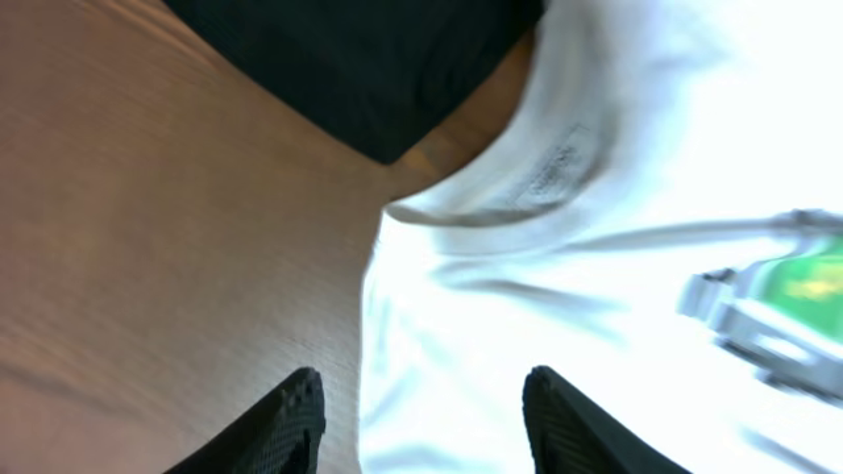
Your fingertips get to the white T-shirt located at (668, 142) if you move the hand thirteen centimetres right, two centimetres up and fifteen centimetres forward.
